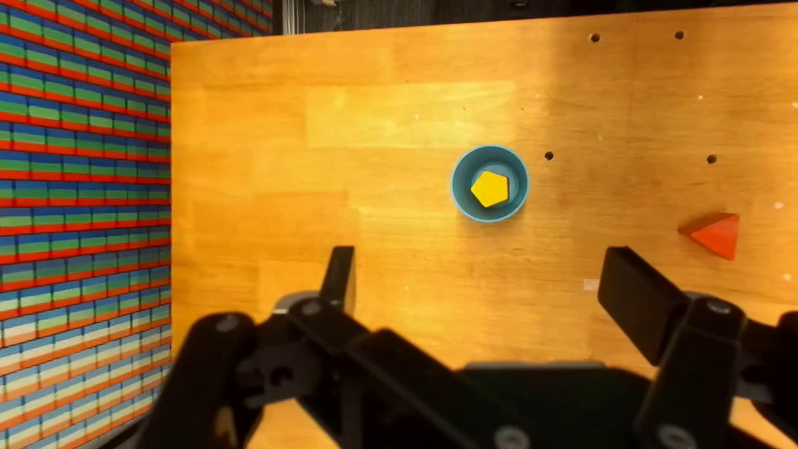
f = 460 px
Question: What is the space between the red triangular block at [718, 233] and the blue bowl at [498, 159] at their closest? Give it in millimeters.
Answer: 159 mm.

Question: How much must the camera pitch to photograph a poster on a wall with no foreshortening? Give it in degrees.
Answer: 73°.

